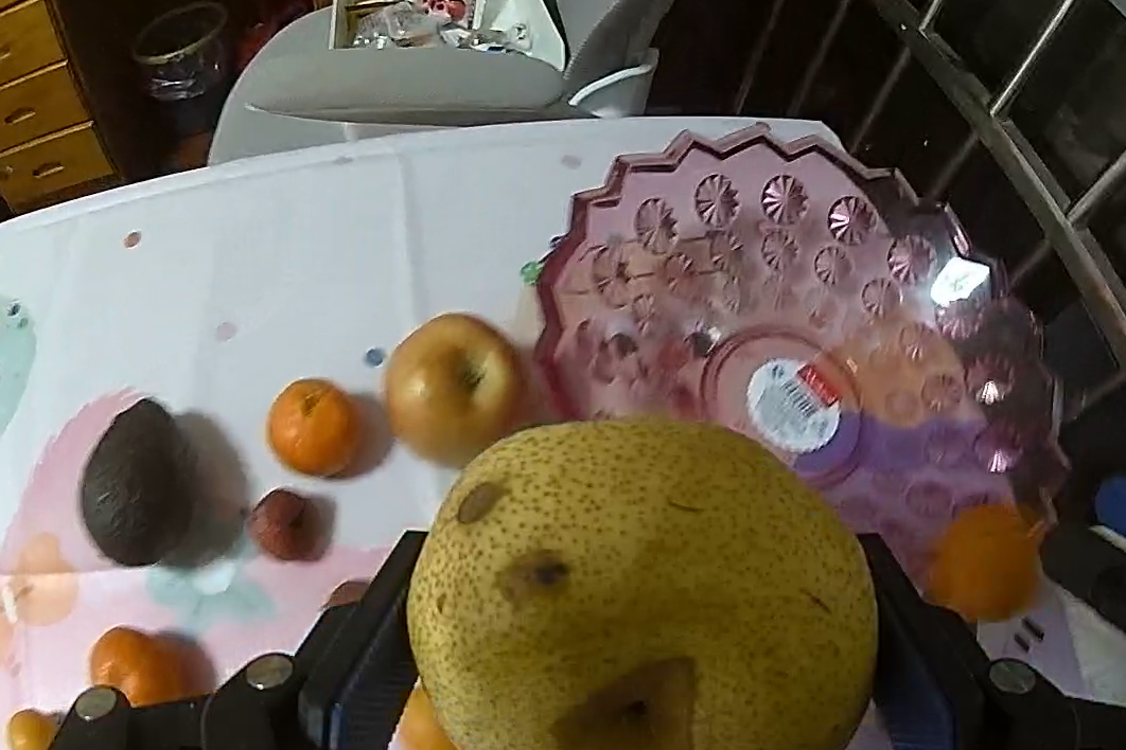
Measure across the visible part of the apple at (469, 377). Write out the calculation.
Actual size ≈ 6.4 cm
Endpoints: (391, 431), (515, 347)
Size in pixels = √((515 − 391)² + (431 − 347)²) = 150 px
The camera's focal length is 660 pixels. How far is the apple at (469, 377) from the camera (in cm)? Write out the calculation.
Distance from the camera = focal length × actual size / size in pixels = 660 × 6.4 / 150 = 28.2 cm
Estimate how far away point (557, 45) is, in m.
0.637
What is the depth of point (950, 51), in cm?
48.6
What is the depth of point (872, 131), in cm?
61.1
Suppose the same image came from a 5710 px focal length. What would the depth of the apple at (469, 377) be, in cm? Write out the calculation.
Distance from the camera = focal length × actual size / size in pixels = 5710 × 6.4 / 150 = 243.6 cm
